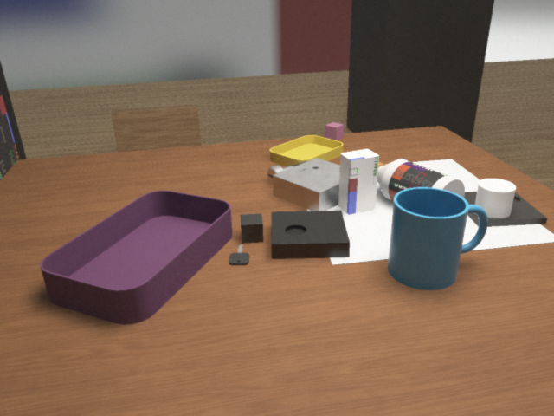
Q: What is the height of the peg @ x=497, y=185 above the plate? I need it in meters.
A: 0.040
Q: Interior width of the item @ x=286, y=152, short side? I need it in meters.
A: 0.089
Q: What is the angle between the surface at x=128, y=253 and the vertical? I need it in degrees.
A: 90
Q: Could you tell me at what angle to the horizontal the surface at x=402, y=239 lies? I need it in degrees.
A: 90
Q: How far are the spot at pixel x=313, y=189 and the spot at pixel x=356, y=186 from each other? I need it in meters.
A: 0.061
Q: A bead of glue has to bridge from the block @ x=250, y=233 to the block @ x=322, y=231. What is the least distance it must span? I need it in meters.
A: 0.011
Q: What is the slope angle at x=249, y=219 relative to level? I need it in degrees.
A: 1
